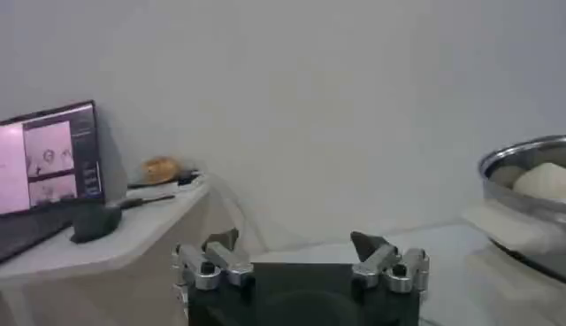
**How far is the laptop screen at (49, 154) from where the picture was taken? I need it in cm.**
70.2 centimetres.

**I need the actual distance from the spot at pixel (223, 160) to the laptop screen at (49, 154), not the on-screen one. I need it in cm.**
approx 42.6 centimetres

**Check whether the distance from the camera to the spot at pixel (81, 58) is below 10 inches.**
No.

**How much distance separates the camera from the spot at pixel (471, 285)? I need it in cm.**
Its depth is about 47.2 centimetres.

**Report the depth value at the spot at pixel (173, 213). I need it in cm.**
51.6 centimetres or so.

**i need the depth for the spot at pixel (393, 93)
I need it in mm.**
Roughly 622 millimetres from the viewpoint.

